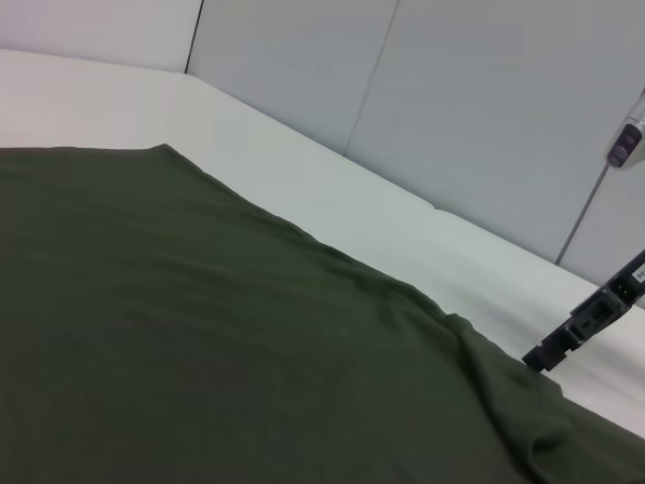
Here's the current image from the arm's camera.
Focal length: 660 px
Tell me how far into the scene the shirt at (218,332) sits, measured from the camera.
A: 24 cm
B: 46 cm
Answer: B
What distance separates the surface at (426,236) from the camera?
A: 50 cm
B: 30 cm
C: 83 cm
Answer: C
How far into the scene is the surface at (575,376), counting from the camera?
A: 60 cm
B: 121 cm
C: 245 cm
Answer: A
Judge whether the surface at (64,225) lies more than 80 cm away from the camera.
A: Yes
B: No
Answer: B
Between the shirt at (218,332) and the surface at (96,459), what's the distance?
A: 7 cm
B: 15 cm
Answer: B
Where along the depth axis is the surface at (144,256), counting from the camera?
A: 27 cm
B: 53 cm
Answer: B
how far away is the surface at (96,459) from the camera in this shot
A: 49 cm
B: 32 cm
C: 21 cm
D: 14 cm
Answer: B
